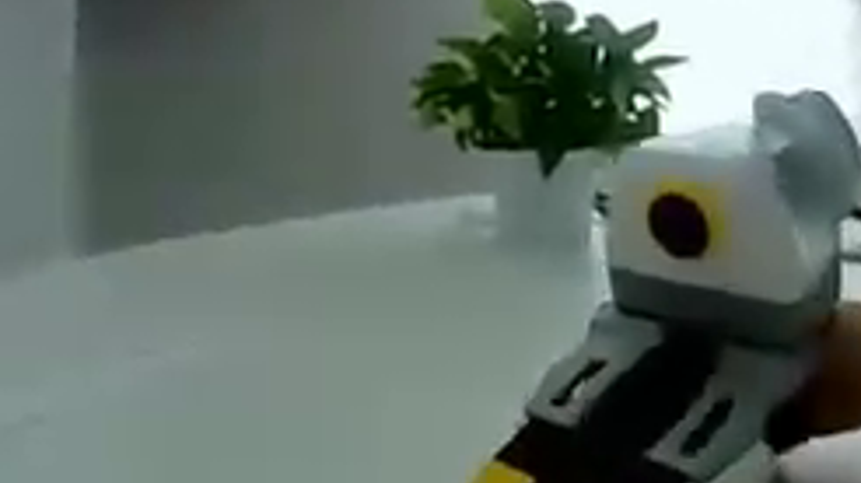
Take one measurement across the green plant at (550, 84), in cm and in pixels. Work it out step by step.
True size ≈ 31.0 cm
Edge pixels: (437, 44), (659, 122)
Apparent size = √((659 - 437)² + (122 - 44)²) = 235 px
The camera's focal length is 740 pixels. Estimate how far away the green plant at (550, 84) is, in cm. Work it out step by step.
Distance from the camera = focal length · true size / apparent size = 740 · 31.0 / 235 = 97.6 cm
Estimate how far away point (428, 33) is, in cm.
252.4
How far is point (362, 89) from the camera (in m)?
2.708
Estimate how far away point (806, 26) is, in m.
2.001
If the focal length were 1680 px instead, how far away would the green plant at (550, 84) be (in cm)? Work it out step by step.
Distance from the camera = focal length · true size / apparent size = 1680 · 31.0 / 235 = 221.6 cm
